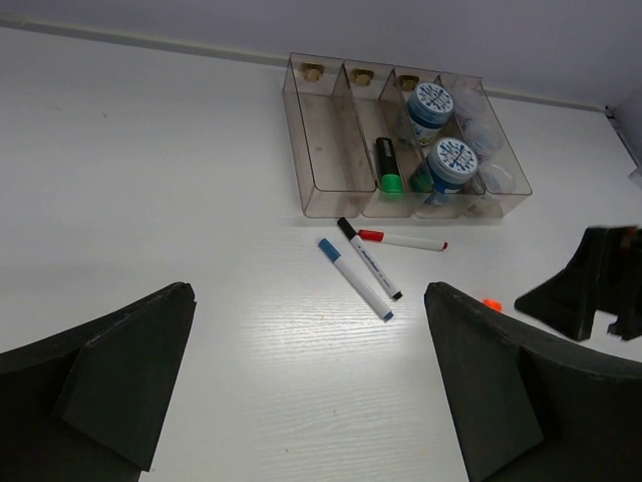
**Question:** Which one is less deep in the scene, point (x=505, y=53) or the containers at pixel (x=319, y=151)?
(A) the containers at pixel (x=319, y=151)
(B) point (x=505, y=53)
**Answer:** A

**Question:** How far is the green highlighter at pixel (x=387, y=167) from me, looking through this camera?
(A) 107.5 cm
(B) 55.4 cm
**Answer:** B

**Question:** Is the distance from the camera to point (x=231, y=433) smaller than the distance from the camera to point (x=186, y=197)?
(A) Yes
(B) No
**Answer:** A

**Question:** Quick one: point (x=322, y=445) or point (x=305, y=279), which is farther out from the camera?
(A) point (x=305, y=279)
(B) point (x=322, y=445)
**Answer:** A

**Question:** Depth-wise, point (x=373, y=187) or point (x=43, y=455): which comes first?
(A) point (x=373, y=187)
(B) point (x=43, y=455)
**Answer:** B

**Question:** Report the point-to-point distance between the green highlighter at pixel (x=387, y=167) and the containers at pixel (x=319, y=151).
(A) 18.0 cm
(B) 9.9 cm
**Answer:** B

